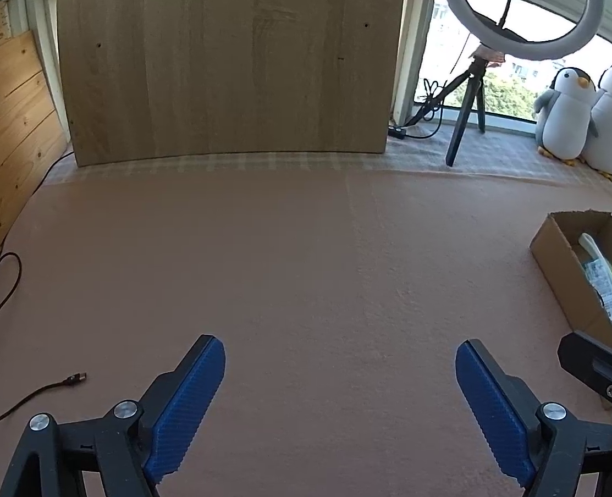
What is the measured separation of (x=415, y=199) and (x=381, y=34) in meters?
0.251

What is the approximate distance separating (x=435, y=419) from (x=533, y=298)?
203mm

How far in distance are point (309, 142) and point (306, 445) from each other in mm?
426

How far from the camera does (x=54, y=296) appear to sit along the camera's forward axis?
330 millimetres

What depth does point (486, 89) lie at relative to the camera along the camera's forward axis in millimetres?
597

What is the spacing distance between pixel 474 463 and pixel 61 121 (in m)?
0.844

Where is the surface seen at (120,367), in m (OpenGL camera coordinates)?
(-0.184, -0.115, -0.283)

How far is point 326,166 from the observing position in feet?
1.642

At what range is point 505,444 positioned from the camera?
6.6 centimetres

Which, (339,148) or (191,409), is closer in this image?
(191,409)

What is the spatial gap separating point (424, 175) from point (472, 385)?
0.449m

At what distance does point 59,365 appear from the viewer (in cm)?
27.4

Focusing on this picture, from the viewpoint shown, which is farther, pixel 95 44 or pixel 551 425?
pixel 95 44

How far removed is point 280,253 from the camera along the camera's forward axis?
38.4cm

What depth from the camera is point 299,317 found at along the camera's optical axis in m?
0.330

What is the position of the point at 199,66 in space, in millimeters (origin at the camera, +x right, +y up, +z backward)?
(-164, 266, -432)

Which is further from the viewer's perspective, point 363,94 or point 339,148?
point 339,148

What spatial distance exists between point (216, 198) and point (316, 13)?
29.7 cm

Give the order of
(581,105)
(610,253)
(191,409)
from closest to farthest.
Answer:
(191,409) → (610,253) → (581,105)

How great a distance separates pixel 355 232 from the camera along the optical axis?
16.09 inches

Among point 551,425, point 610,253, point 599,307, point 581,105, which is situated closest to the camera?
point 551,425

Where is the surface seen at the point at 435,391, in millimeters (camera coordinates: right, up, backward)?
(117, -132, -276)

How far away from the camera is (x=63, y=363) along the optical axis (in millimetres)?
278
